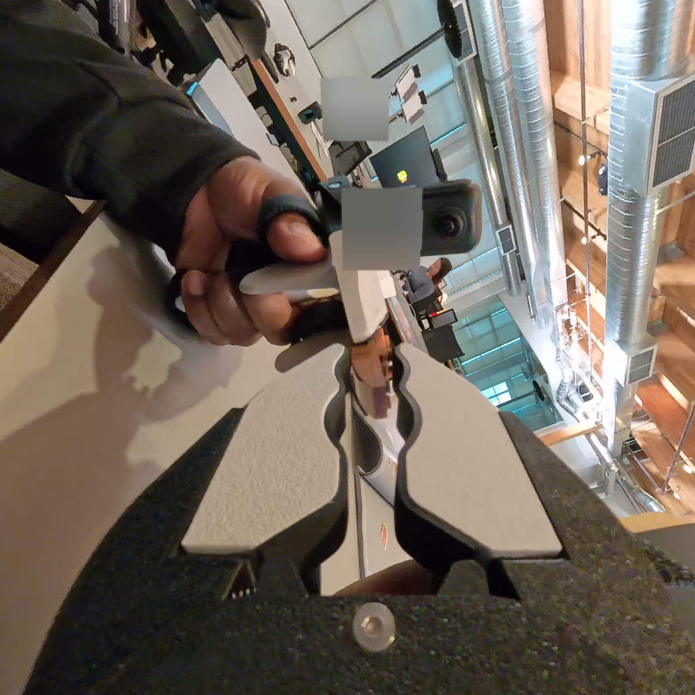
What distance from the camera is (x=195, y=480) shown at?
75 mm

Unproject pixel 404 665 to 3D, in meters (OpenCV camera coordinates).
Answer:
(0.007, 0.041, 0.042)

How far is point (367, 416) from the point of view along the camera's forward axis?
44.2 centimetres

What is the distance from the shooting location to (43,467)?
13.7 centimetres

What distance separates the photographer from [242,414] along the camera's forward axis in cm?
9.3

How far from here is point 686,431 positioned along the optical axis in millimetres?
3735

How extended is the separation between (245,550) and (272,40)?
2597 mm

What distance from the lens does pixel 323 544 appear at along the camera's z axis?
6.9 centimetres

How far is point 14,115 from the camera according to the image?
0.716 ft

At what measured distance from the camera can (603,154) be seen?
13.785 ft

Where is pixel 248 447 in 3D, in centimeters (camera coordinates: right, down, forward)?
(-2.2, 2.4, 8.3)

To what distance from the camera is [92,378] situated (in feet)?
0.560

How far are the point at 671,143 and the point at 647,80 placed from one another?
0.414m

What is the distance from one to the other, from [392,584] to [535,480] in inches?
5.27

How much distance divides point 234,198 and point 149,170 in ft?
0.189

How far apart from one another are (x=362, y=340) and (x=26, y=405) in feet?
0.417

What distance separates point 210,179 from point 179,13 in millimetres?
2053

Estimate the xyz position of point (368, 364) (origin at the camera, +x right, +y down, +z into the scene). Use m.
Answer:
(0.008, 0.008, 0.132)
